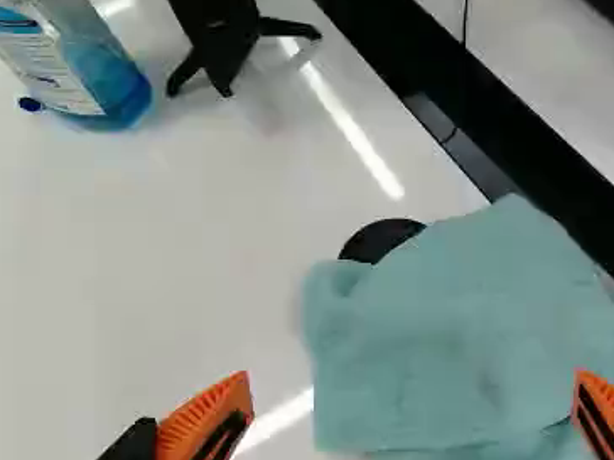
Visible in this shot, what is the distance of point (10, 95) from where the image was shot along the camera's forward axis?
18.60 inches

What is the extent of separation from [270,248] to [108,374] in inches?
5.39

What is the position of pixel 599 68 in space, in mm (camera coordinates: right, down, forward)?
(269, -154, 347)

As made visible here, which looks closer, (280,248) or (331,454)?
(331,454)

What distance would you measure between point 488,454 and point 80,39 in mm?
400

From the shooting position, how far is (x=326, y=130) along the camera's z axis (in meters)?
0.377

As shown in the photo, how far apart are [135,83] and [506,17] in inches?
13.75

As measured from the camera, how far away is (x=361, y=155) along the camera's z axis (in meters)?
0.355

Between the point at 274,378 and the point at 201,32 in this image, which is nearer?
the point at 274,378

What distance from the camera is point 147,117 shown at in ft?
1.394

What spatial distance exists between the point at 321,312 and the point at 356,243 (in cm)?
7.1

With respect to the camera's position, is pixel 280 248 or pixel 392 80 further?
pixel 392 80

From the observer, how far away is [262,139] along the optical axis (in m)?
0.386

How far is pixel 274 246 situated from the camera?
1.070 feet

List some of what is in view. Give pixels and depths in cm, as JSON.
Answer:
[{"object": "spray bottle", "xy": [36, 24], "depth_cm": 34.0}, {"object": "green towel", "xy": [466, 336], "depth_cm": 21.7}, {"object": "white table", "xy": [103, 278], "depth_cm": 34.0}, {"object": "black disc", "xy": [380, 238], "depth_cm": 30.8}]

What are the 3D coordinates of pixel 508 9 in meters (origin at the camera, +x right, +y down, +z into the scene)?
(0.203, -0.224, 0.406)

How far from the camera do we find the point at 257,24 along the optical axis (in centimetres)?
36.8

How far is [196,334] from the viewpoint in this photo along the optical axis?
0.985 ft
